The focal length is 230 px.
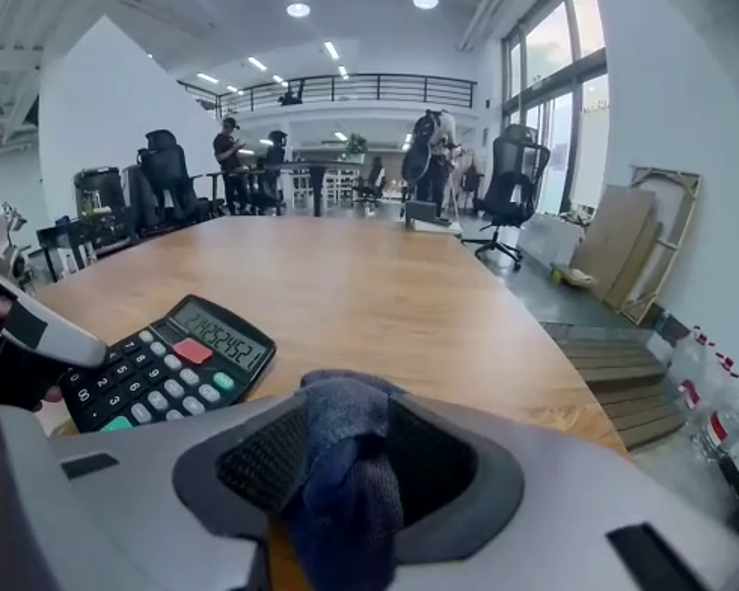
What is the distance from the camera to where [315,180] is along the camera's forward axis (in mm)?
1521

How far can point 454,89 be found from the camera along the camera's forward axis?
177.88 inches

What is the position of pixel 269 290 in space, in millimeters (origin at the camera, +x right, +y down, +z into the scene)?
(-151, -7, 322)

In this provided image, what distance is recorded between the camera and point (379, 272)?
414 mm

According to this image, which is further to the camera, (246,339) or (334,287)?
(334,287)

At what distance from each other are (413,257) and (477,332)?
0.887 feet

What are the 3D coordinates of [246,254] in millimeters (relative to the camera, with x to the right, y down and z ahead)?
(-272, -92, 458)

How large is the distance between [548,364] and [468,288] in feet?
0.604

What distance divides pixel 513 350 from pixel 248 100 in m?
7.653

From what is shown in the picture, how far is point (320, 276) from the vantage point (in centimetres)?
37.8

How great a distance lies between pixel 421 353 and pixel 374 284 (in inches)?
6.51

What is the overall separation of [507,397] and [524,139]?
85.68 inches

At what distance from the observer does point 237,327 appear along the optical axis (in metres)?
0.175

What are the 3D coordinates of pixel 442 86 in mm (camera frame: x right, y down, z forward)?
(2035, -5361, 4526)

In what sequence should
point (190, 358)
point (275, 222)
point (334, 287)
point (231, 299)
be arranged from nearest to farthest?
point (190, 358), point (231, 299), point (334, 287), point (275, 222)

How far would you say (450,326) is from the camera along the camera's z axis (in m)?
0.276

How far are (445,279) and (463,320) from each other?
5.21 inches

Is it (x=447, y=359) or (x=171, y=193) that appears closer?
(x=447, y=359)

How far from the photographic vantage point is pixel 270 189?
2.332 m

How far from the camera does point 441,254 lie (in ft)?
1.766

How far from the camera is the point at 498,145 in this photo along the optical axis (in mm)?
1531

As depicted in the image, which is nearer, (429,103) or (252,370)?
(252,370)

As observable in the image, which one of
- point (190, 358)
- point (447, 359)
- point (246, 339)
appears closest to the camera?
point (190, 358)
